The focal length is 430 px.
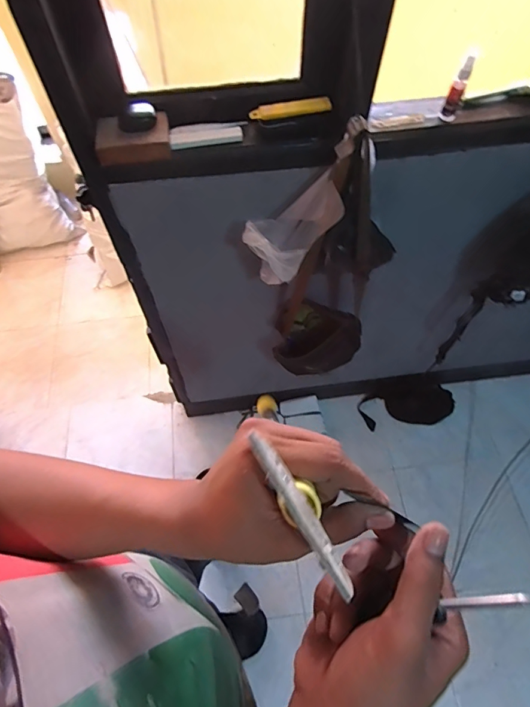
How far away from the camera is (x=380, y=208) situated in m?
0.88

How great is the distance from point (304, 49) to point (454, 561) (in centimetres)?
155.7

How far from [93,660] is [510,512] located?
1526 mm

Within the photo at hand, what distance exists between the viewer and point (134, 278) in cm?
91.7

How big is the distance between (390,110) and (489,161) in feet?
0.78

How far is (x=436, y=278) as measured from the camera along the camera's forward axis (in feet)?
3.59

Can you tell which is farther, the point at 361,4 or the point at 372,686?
the point at 361,4

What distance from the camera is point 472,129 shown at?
2.341 ft

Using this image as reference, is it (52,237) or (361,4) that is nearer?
(361,4)

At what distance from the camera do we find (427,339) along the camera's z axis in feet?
4.53

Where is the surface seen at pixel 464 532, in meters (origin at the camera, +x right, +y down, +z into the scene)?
(0.682, 0.609, 1.519)

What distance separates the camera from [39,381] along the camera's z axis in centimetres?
182.4

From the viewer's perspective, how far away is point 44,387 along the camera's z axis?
5.954ft

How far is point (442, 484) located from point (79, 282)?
183.0cm

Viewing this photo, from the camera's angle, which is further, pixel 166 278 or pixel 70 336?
pixel 70 336

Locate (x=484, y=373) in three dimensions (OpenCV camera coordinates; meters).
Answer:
(0.869, 0.075, 1.737)

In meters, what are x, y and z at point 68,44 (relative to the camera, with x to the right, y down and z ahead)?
(-0.267, -0.421, 0.566)

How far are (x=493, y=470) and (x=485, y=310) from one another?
2.026 ft

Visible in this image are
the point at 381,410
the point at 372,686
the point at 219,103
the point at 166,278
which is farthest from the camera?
the point at 381,410

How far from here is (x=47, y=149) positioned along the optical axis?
7.250 feet

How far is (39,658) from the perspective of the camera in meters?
0.25

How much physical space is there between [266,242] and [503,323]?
1105 millimetres

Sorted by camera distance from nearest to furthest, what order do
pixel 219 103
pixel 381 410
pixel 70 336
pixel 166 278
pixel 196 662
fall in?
pixel 196 662
pixel 219 103
pixel 166 278
pixel 381 410
pixel 70 336
